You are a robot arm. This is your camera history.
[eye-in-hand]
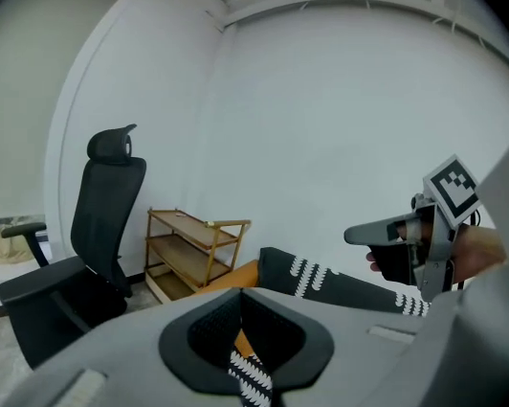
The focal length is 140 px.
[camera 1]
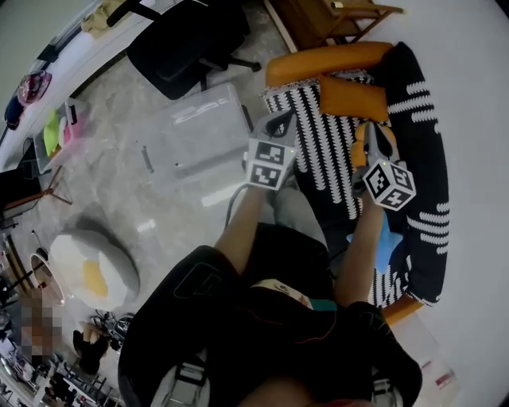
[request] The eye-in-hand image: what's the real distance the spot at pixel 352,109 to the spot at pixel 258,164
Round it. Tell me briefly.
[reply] Looks like 63cm.
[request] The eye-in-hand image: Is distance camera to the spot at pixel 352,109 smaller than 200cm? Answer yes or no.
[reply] yes
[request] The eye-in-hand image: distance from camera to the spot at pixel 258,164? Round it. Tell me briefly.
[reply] Around 86cm.
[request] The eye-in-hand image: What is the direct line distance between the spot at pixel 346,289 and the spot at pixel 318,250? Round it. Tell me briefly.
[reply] Looks like 23cm.
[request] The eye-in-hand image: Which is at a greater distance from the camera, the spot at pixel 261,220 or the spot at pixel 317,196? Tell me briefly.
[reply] The spot at pixel 261,220, by depth.
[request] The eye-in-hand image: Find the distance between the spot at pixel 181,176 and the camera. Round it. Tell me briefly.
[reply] About 104cm.
